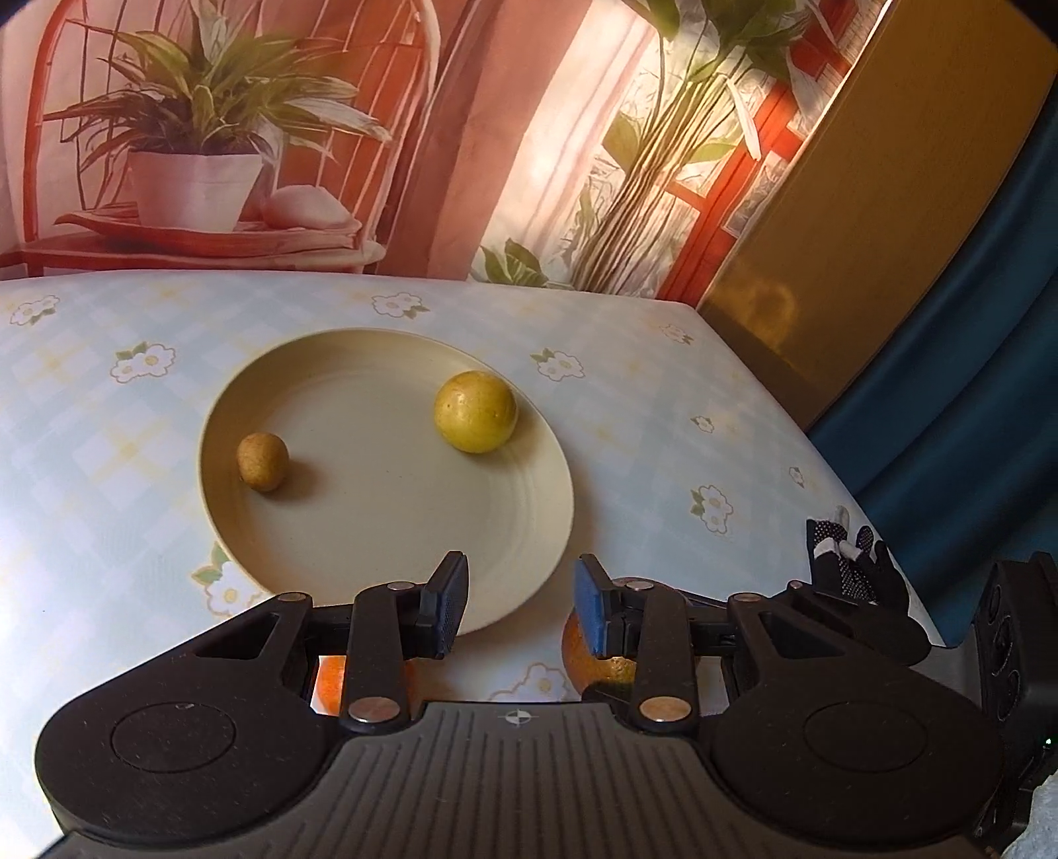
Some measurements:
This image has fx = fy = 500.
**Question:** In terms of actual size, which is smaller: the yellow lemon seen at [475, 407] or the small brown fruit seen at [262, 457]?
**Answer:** the small brown fruit

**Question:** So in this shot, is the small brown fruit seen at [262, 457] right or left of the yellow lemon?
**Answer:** left

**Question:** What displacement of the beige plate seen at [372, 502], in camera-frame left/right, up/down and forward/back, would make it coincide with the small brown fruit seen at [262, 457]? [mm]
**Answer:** 45 mm to the left, 24 mm up, 36 mm back

